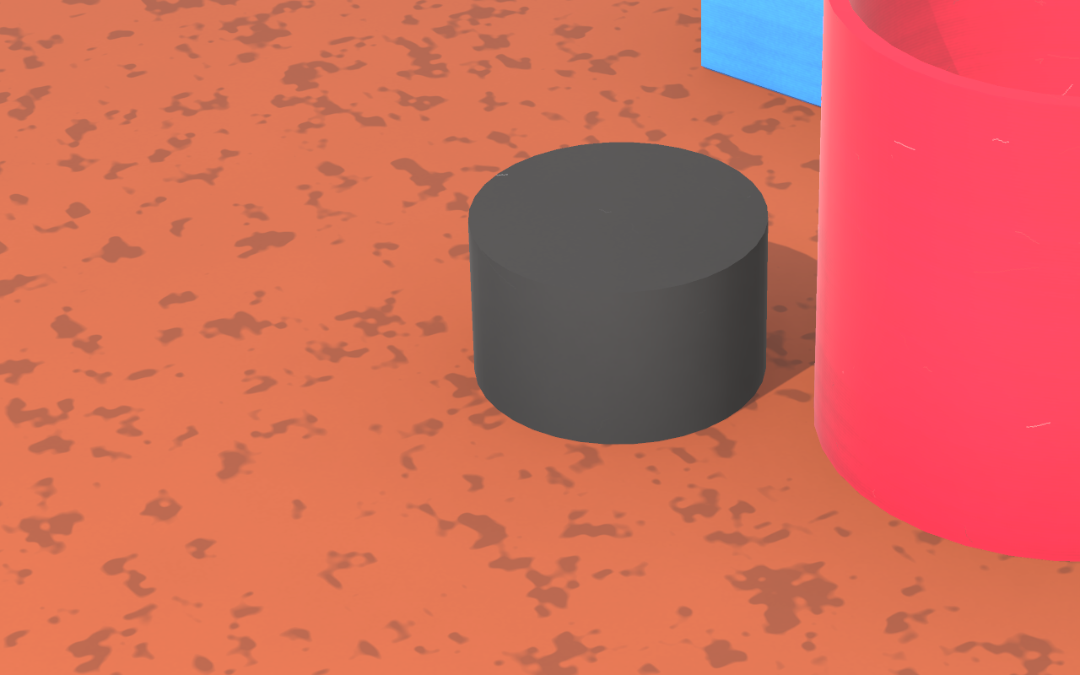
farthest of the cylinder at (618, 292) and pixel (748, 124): pixel (748, 124)
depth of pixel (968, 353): 48.8 centimetres
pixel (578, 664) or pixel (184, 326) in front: pixel (578, 664)
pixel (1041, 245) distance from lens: 47.3 centimetres
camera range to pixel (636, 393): 52.7 centimetres
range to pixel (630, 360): 52.4 centimetres
